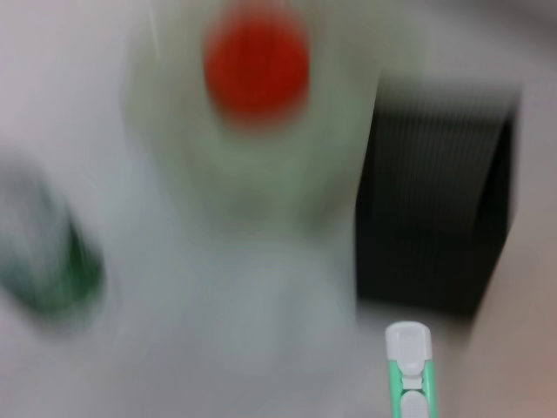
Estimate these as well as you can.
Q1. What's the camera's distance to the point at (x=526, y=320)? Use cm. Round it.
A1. 31 cm.

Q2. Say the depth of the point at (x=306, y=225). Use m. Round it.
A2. 0.36 m.

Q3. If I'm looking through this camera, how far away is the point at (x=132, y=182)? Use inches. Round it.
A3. 15 in.

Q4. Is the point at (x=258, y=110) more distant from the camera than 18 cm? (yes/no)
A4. Yes.

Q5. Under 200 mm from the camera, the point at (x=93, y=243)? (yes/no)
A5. No.

